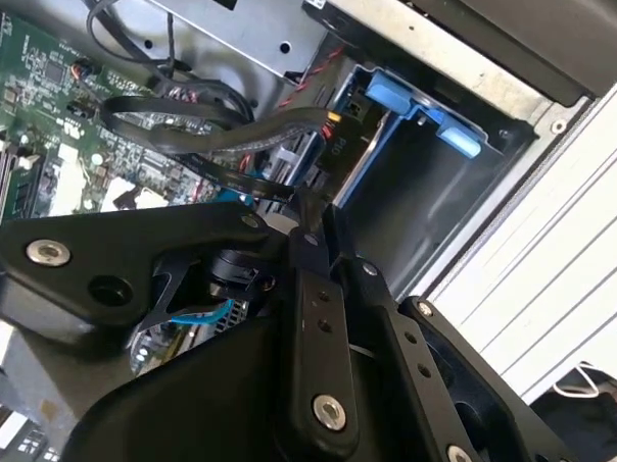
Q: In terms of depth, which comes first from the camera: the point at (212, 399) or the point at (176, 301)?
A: the point at (212, 399)
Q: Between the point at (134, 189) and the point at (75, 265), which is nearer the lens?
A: the point at (75, 265)
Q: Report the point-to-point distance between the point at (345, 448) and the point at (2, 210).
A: approx. 0.330 m
